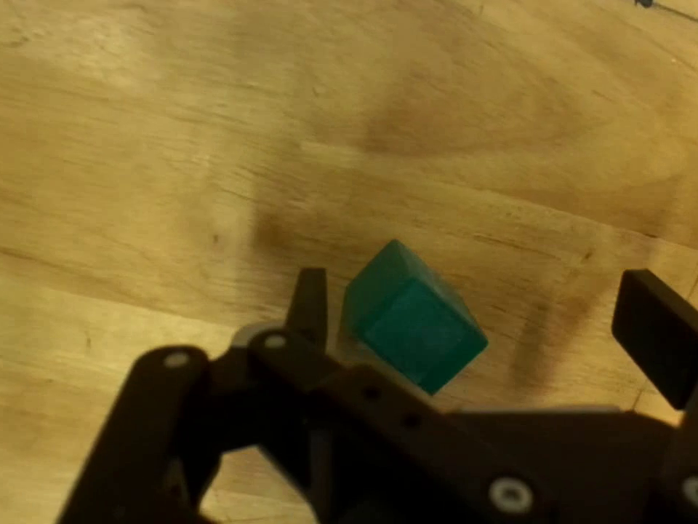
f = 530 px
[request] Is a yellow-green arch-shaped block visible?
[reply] No.
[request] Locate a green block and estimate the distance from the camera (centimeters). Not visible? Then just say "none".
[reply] column 415, row 328, 15.9 centimeters
